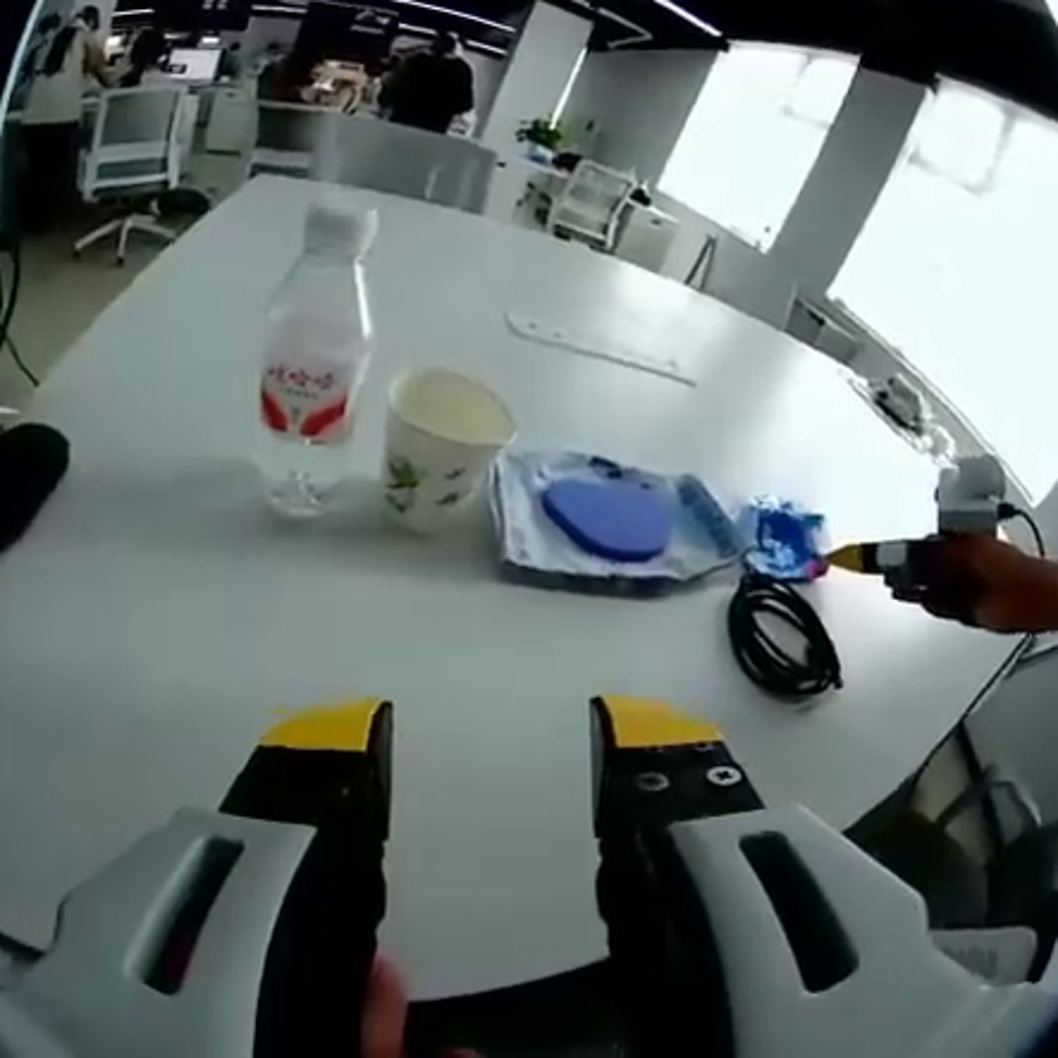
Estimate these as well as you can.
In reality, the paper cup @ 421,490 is 0.058 meters wide.
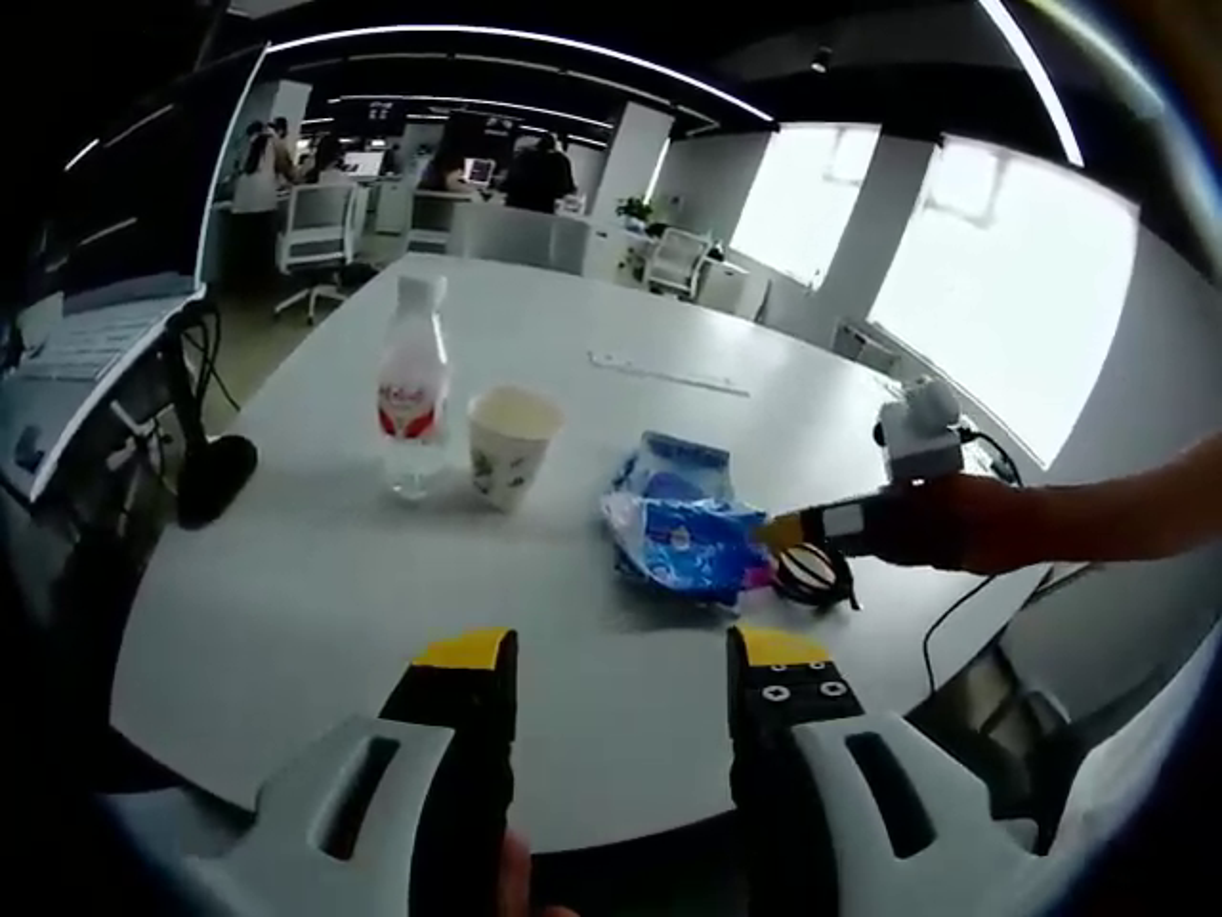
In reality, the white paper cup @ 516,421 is 0.058 meters wide.
